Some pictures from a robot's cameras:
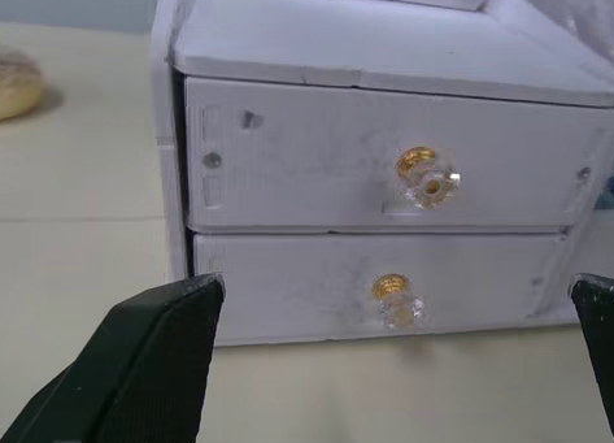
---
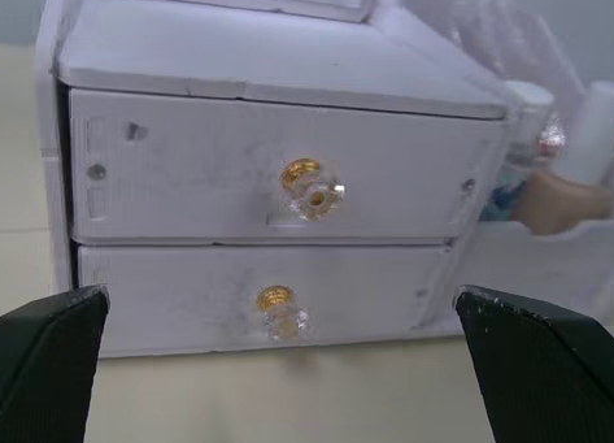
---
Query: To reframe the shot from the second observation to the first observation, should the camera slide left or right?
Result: left
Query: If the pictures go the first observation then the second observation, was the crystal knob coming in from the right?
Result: yes
